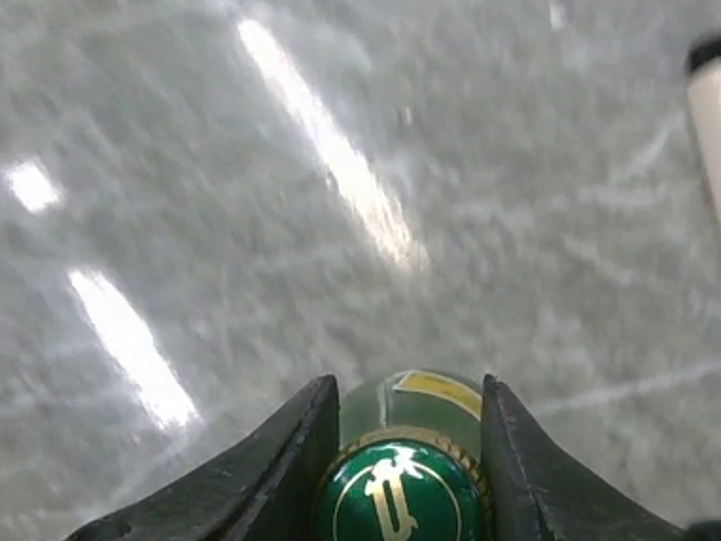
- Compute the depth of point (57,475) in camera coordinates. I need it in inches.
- about 15.3 inches
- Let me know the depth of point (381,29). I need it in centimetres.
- about 42.0 centimetres
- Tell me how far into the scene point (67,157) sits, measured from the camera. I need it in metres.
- about 0.417 metres
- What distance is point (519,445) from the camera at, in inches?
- about 4.1 inches
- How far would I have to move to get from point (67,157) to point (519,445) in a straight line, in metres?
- about 0.371 metres
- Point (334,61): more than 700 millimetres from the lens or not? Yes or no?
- no
